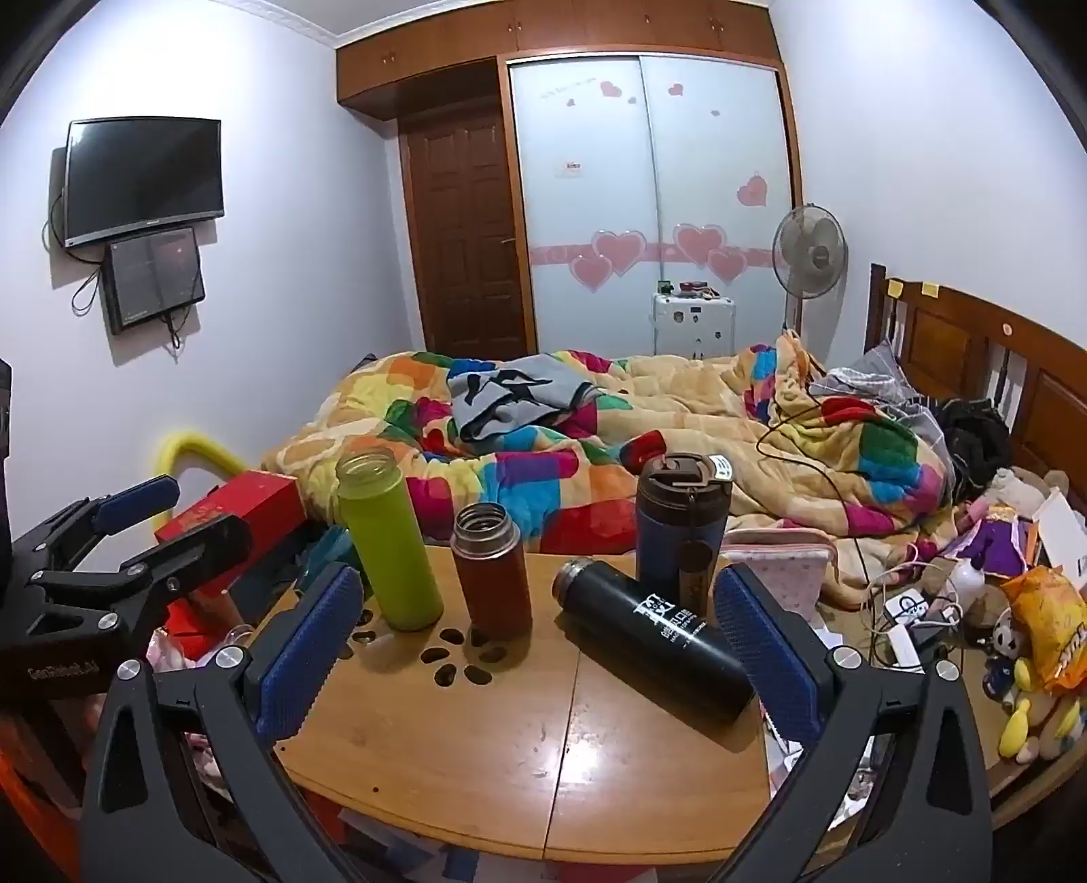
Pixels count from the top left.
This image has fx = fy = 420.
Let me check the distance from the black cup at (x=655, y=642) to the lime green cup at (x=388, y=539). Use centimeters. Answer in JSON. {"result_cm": 23.6}
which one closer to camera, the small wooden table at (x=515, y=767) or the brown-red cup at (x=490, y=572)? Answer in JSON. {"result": "small wooden table"}
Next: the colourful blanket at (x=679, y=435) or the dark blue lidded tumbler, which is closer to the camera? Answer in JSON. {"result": "dark blue lidded tumbler"}
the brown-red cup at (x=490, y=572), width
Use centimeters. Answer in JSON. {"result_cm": 5.8}
